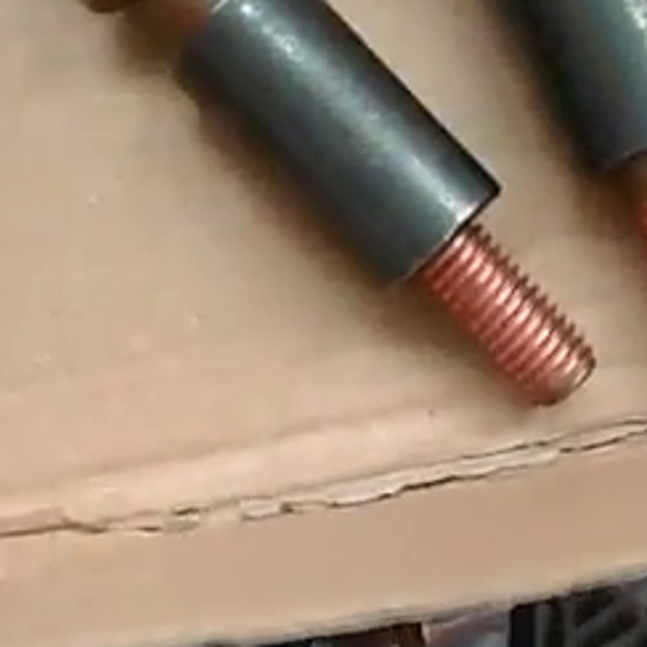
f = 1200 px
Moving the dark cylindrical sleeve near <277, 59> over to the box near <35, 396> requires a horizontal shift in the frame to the left.
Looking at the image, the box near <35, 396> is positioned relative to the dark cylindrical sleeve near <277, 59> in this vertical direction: down.
